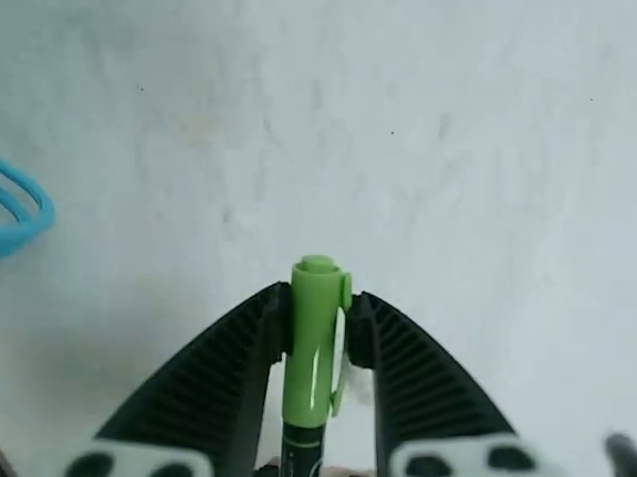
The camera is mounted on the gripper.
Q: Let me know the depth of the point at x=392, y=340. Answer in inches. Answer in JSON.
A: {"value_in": 4.5}
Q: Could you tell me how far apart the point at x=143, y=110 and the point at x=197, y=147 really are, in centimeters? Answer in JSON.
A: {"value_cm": 2.9}
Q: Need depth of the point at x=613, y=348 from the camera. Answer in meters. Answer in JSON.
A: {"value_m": 0.250}
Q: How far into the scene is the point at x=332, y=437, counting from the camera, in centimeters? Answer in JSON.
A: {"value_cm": 27.1}
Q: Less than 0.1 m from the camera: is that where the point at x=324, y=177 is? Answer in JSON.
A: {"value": false}
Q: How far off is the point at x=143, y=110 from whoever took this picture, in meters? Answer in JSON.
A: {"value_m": 0.231}
